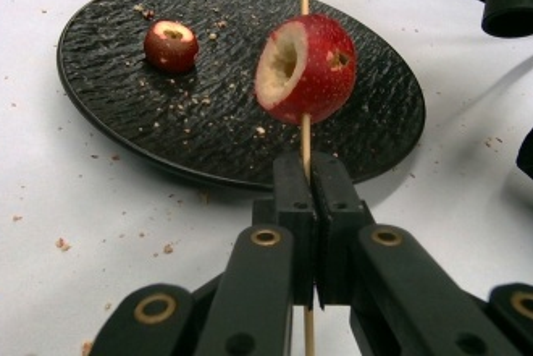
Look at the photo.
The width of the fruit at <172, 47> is 2.9 centimeters.
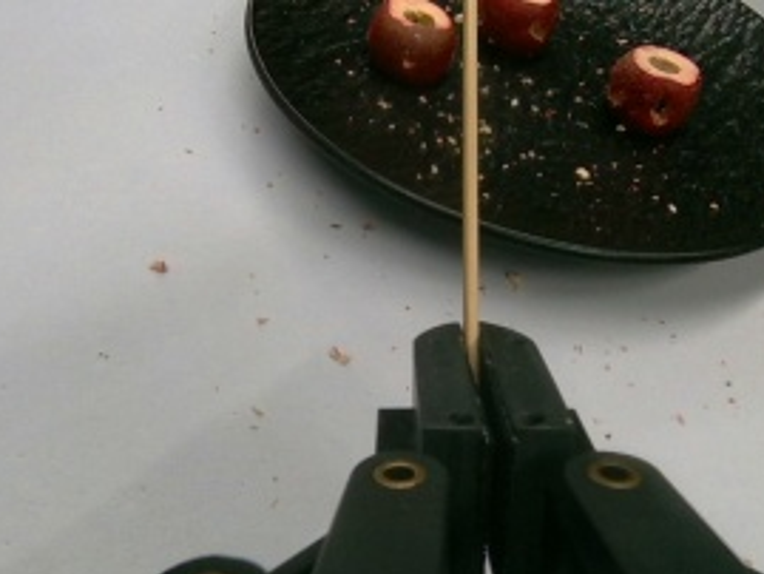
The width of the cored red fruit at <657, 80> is 2.9 centimeters.
